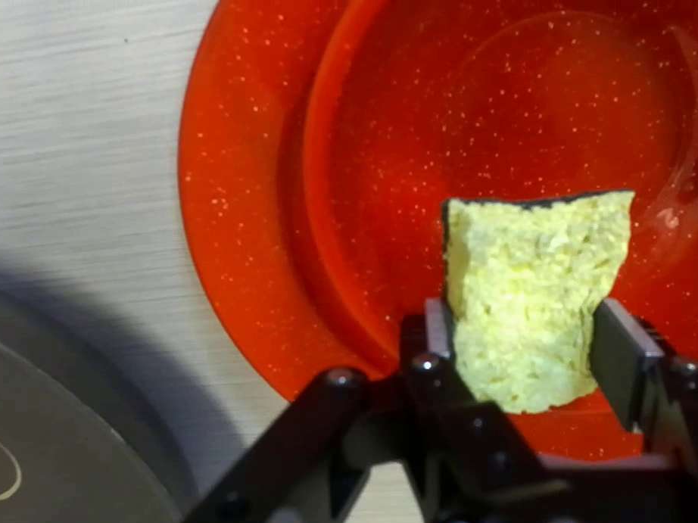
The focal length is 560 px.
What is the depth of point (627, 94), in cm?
19.5
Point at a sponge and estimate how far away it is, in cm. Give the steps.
Position in the image: (534, 252)
Edges: (537, 201), (545, 409)
Apparent span = √((545 - 537)² + (409 - 201)²) = 208 px
Actual span ≈ 6.0 cm
Depth = focal length · actual span / apparent span = 560 · 6.0 / 208 = 16.2 cm
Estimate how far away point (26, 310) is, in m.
0.239
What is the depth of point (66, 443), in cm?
30.2
